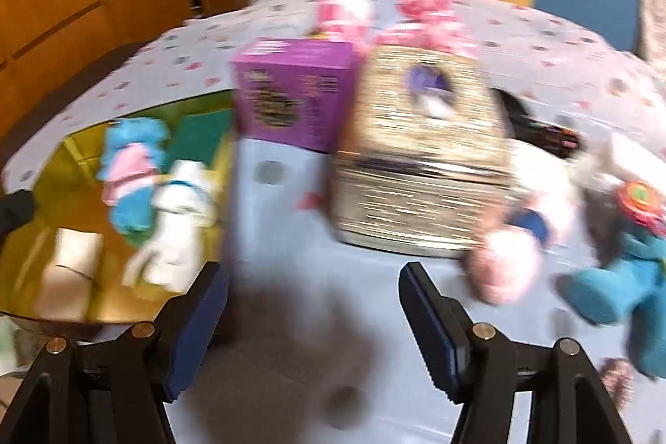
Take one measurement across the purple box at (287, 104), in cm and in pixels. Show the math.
Physical size ≈ 11.5 cm
Opposite edges: (281, 143), (300, 38)
Size in the image = √((300 - 281)² + (143 - 38)²) = 107 px
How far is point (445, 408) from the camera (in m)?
0.16
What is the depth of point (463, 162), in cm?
17.6
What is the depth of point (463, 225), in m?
0.20
